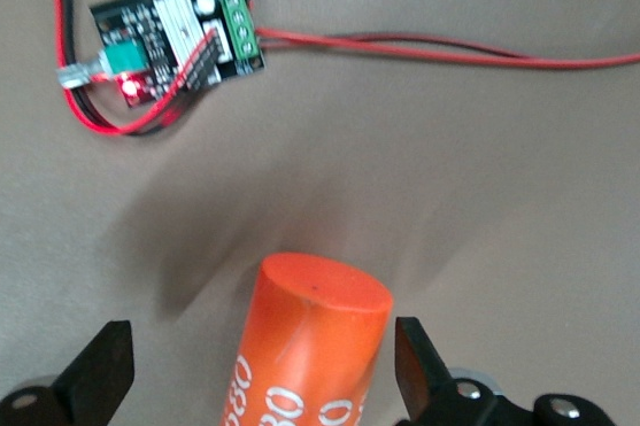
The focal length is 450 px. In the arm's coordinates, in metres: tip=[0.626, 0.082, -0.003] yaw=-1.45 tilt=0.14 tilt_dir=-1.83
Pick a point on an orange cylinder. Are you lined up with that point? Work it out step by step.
Orange cylinder: pixel (320, 311)
Spot straight below the gripper: (266, 329)
Offset right in the image ≈ 0.014 m
Offset up in the image ≈ 0.023 m
Image right, in the arm's axes = (cos(yaw), sin(yaw)) = (cos(-1.45), sin(-1.45)) = (0.121, -0.993)
Image up, in the arm's axes = (-sin(yaw), cos(yaw)) = (0.993, 0.121)
Move = offset right · image right + offset up · image up = 0.014 · (0.121, -0.993) + 0.023 · (0.993, 0.121) = (0.025, -0.011) m
Goal = tip + move = (0.626, 0.082) + (0.025, -0.011) = (0.651, 0.071) m
Distance to move = √(0.025² + (-0.011)²) = 0.027 m
Lined up (within 0.02 m)? 0.027 ≥ 0.02, so no
